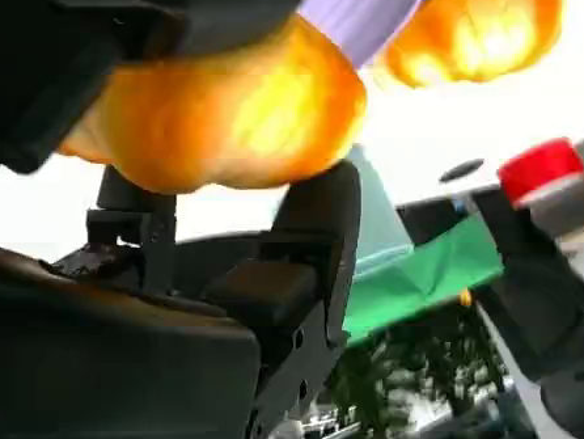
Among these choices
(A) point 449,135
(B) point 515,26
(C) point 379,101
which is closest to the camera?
(B) point 515,26

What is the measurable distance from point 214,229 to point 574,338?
3.594 feet

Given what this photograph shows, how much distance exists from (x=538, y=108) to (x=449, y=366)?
3999mm

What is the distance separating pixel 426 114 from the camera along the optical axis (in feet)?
1.378

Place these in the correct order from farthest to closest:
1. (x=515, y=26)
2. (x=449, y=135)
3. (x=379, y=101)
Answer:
(x=449, y=135), (x=379, y=101), (x=515, y=26)

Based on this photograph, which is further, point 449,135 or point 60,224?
point 449,135

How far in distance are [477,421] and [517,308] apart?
3841 millimetres

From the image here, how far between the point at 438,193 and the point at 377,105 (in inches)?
13.47

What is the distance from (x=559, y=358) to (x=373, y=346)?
10.024ft

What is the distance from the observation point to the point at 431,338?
4139 millimetres

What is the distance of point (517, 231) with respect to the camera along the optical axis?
133.8 centimetres

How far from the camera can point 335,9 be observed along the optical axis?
0.239 m

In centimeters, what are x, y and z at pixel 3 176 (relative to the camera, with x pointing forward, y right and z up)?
(28.4, -16.5, 2.5)

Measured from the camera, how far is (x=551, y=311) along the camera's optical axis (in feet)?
4.214

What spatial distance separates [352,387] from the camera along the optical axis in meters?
4.300

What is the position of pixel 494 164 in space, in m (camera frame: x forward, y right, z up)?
(0.645, 0.250, 0.069)

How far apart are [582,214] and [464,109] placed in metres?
1.985

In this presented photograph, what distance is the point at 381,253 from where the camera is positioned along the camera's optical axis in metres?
0.401

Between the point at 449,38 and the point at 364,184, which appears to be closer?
the point at 449,38

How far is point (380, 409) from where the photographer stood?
4.268 meters

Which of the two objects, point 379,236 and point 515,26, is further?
point 379,236

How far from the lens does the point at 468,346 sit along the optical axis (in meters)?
4.106

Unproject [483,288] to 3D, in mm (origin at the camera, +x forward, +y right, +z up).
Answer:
(1352, 494, -179)
